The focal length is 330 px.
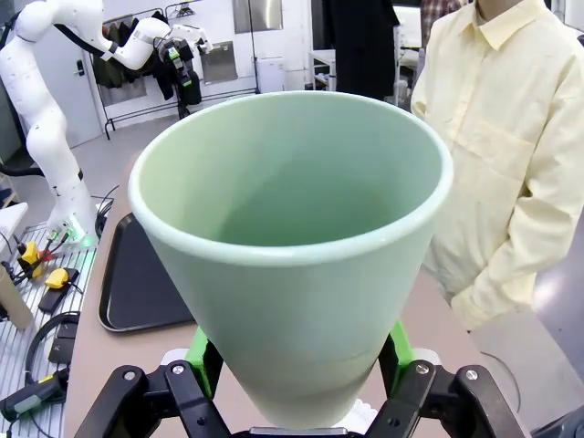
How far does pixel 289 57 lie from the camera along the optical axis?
3896 mm

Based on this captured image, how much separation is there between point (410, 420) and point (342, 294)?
0.154ft

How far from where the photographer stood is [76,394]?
1.197 ft

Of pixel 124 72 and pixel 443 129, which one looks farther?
pixel 124 72

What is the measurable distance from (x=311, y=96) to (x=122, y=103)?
447.2 centimetres

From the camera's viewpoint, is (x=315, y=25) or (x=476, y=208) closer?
(x=476, y=208)

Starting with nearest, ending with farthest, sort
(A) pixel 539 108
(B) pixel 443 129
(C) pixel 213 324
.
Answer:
(C) pixel 213 324 → (A) pixel 539 108 → (B) pixel 443 129

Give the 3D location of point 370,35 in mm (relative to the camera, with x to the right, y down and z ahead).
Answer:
(506, -1260, 1862)

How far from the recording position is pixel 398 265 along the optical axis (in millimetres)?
65

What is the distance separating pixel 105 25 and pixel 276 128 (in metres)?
4.341

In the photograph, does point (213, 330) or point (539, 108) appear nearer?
point (213, 330)

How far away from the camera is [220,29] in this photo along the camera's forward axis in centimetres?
348.7

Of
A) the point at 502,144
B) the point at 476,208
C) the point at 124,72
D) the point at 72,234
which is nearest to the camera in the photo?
the point at 502,144

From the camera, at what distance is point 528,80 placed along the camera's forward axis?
40.8 centimetres

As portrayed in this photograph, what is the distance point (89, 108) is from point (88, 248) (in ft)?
12.295

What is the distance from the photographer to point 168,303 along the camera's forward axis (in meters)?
0.503

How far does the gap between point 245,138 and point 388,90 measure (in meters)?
2.394

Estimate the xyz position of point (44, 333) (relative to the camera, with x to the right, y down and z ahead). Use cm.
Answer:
(-59.5, 25.0, 60.5)

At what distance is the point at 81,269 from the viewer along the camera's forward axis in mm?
777

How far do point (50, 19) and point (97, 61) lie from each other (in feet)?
11.056

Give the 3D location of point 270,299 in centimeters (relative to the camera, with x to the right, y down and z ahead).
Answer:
(-0.4, 1.3, 6.1)

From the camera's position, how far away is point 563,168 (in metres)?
0.397

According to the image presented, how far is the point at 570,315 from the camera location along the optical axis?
1.313 metres
